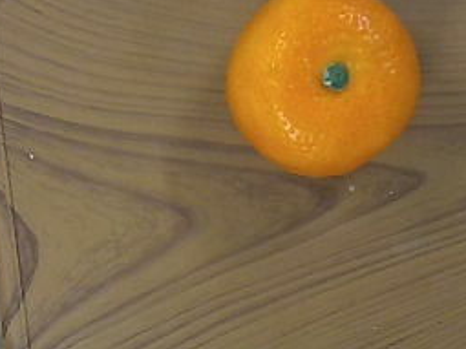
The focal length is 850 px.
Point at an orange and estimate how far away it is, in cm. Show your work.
Pixel: (326, 68)
Endpoints: (249, 139), (395, 17)
Size in pixels = √((395 − 249)² + (139 − 17)²) = 190 px
Actual size ≈ 6.7 cm
Depth = focal length × actual size ÷ size in pixels = 850 × 6.7 ÷ 190 = 30.0 cm
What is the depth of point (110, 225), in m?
0.35
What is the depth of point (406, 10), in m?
0.34
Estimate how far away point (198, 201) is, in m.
0.35
